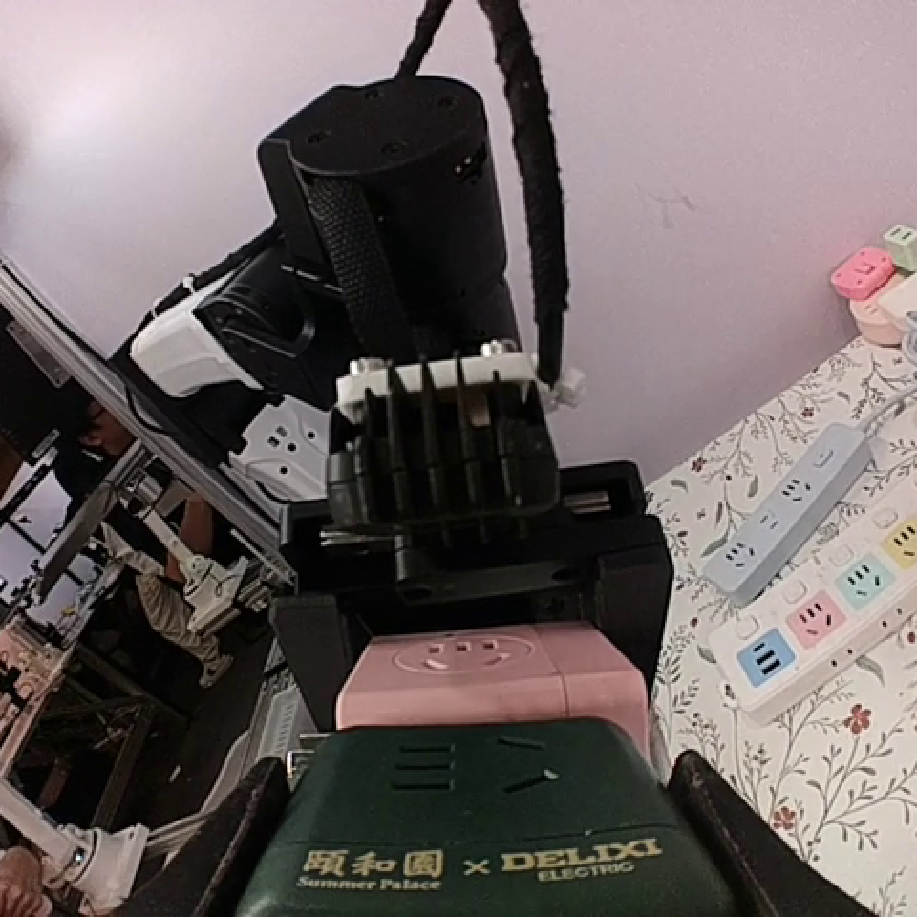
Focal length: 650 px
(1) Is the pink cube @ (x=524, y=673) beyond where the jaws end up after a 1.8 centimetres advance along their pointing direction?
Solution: yes
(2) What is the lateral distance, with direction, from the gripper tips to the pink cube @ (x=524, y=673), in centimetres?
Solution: 0.9 centimetres to the right
